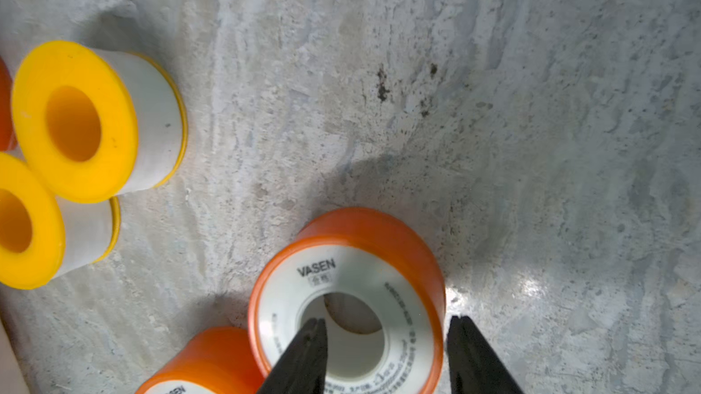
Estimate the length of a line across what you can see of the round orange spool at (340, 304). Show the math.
True span ~ 6.3 cm
Edge pixels: (280, 251), (434, 387)
Span in pixels = sqrt((434 - 280)**2 + (387 - 251)**2) = 205 px
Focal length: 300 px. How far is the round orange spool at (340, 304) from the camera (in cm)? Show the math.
Distance = focal length * true span / span in pixels = 300 * 6.3 / 205 = 9.2 cm
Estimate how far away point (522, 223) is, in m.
0.107
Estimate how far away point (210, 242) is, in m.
0.134
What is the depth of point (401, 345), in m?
0.096
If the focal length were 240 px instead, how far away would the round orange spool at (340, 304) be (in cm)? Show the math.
Distance = focal length * true span / span in pixels = 240 * 6.3 / 205 = 7.4 cm
